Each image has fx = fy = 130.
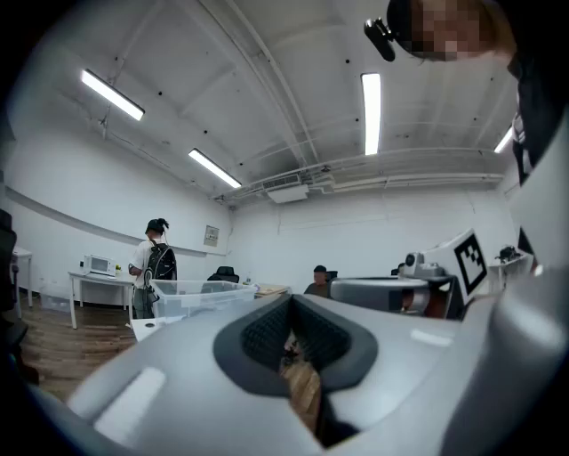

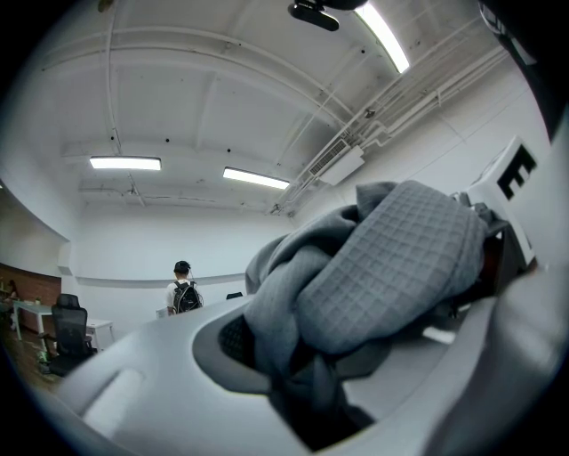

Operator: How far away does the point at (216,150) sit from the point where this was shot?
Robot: 2.05 metres
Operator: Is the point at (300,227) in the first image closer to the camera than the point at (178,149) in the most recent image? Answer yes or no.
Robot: No
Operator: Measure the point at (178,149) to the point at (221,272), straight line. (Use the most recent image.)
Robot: 2.54 metres
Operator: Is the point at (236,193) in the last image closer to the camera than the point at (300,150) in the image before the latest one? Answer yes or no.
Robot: No
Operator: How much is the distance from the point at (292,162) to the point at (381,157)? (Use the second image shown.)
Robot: 1.91 metres
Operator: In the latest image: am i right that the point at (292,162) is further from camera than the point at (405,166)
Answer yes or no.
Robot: Yes
